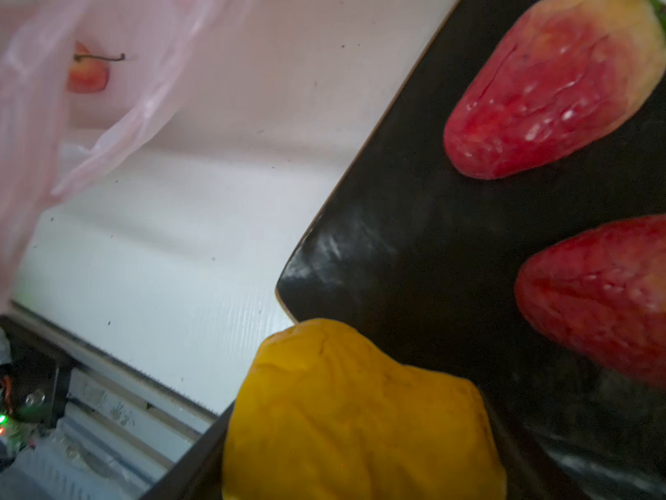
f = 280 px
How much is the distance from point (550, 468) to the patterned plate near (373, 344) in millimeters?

not in this picture

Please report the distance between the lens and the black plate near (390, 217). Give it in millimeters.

143

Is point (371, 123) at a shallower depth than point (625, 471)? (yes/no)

no

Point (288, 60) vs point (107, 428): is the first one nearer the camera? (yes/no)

yes

